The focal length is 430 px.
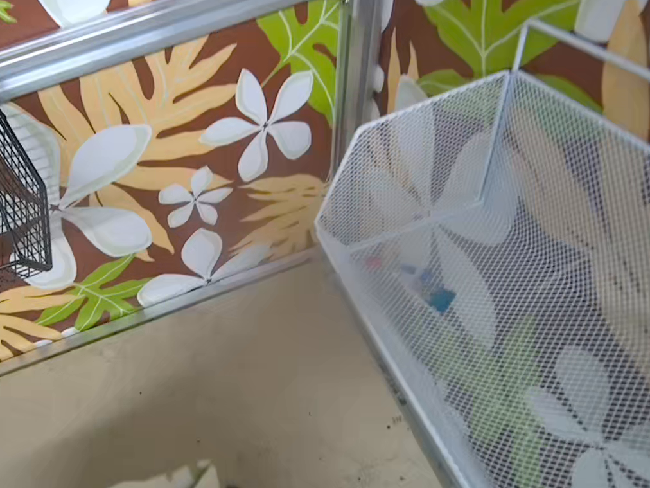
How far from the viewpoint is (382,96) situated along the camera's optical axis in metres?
0.529

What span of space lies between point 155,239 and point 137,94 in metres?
0.205

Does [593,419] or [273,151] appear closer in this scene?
[593,419]

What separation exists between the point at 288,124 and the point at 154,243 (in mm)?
235

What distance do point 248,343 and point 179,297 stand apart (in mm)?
145

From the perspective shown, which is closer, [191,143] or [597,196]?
[597,196]

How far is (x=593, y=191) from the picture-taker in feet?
1.044

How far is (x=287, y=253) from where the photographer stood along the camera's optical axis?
727 millimetres

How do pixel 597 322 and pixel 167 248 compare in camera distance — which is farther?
pixel 167 248

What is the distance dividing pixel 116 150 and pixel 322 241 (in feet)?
0.886

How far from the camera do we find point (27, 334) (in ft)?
1.868

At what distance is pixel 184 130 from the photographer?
1.579 ft

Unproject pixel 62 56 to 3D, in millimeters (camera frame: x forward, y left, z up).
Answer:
(339, 227, 153)

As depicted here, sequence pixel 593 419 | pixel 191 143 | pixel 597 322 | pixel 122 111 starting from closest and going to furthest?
pixel 597 322
pixel 593 419
pixel 122 111
pixel 191 143

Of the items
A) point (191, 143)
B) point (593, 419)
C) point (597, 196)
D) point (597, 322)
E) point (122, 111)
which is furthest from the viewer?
point (191, 143)

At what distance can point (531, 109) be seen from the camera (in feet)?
1.105

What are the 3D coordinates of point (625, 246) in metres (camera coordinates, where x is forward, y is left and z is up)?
(0.312, -0.170, -0.003)

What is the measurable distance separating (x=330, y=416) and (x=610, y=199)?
0.366m

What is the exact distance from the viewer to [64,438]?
0.498m

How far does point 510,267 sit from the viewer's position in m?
0.406

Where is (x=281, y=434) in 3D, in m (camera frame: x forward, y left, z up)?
(0.532, 0.058, -0.221)

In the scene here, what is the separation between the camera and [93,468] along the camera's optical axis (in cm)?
48.1

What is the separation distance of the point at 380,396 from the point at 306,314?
143 mm
